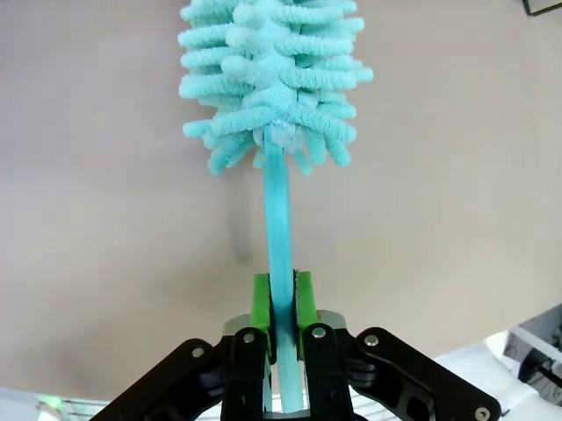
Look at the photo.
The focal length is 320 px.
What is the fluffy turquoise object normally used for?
Dusting or cleaning surfaces
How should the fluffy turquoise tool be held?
By its handle, with a firm but gentle grip
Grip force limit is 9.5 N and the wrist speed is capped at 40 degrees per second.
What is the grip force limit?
The grip force limit is 9.5 N.
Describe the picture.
A black robotic gripper with green finger pads holds a turquoise fluffy duster by its handle above a plain beige surface.
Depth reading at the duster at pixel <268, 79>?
4.0 in
